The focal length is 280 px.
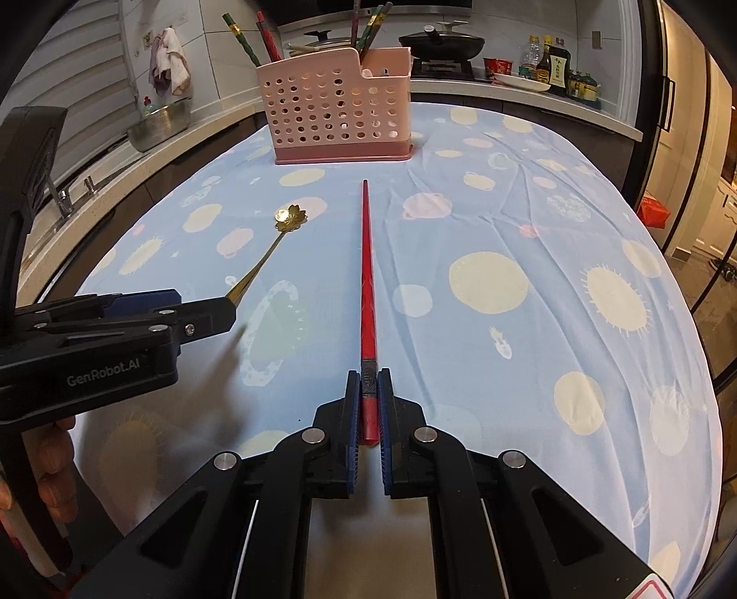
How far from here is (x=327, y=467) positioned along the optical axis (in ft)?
0.23

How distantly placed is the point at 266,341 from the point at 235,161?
1.270 feet

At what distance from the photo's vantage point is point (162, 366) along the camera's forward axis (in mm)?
72

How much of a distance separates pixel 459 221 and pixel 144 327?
21.1cm

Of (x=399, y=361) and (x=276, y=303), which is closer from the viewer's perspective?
(x=399, y=361)

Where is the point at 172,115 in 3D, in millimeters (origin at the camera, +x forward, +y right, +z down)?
(570, -617, -604)

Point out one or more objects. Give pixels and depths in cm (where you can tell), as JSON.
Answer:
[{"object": "black pan", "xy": [443, 44]}, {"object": "metal bowl", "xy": [159, 125], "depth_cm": 55.4}, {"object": "red chopstick", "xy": [366, 272], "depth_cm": 17.3}, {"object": "pink holder", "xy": [338, 110], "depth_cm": 26.7}, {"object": "blue planet-print cloth", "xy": [530, 221], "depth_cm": 20.6}, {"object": "spoon", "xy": [272, 249], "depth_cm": 20.6}]

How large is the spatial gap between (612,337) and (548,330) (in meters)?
0.05

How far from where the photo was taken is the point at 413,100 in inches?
26.22

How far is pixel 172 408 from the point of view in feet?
0.41

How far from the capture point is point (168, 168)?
1.623 ft

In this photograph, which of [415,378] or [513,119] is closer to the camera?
[415,378]

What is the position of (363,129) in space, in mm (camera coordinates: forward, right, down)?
(283, -8, -208)

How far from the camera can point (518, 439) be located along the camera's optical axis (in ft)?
0.34

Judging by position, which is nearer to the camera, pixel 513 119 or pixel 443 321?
pixel 443 321

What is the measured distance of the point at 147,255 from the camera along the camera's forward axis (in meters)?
0.23

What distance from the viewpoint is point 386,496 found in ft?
0.31

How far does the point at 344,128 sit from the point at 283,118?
0.272ft
